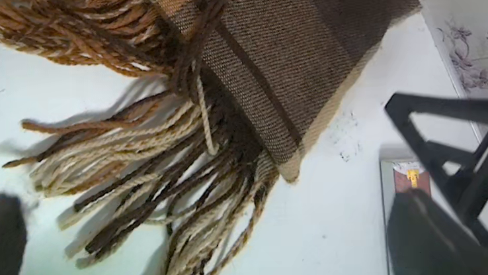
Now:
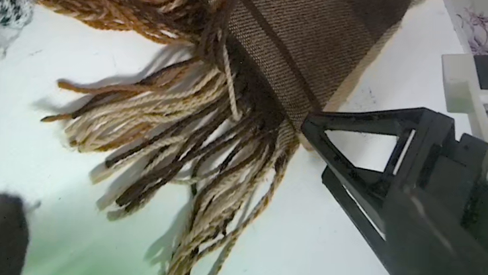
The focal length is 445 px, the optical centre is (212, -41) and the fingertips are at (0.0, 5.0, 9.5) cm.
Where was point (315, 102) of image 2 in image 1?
[294, 131]
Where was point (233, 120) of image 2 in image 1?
[209, 154]
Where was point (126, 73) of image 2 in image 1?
[95, 109]
